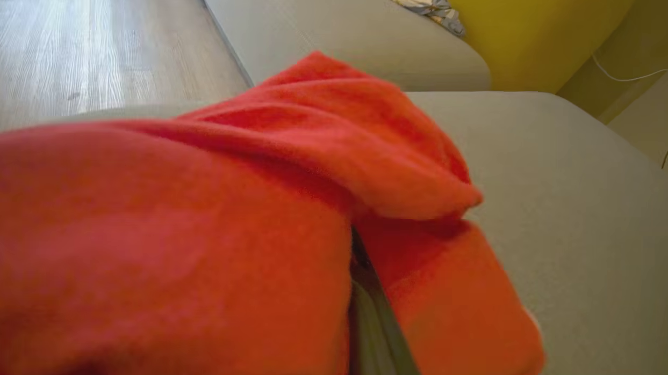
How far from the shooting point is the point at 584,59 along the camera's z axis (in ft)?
2.365

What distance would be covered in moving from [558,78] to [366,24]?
1.962 feet

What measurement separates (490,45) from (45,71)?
128.3cm

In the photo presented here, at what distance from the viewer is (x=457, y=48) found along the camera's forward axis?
63.6 cm

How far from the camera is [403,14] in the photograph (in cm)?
66.4

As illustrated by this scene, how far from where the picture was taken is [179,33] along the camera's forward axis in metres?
1.038

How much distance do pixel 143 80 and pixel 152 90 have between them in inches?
2.56

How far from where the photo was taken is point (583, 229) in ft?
0.964

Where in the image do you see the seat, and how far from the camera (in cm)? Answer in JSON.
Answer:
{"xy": [552, 184], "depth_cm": 33.9}

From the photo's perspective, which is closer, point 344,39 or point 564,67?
point 344,39

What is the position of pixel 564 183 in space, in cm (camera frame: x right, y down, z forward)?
(30.1, -0.5, 34.5)

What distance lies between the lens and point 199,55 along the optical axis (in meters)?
0.971

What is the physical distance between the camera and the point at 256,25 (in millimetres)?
670

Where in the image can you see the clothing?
(202, 236)

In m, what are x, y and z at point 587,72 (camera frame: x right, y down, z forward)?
(0.763, -0.348, 0.779)

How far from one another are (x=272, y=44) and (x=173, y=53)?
0.568m

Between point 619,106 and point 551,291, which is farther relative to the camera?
point 619,106

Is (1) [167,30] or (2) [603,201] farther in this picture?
(1) [167,30]

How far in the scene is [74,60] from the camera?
803mm
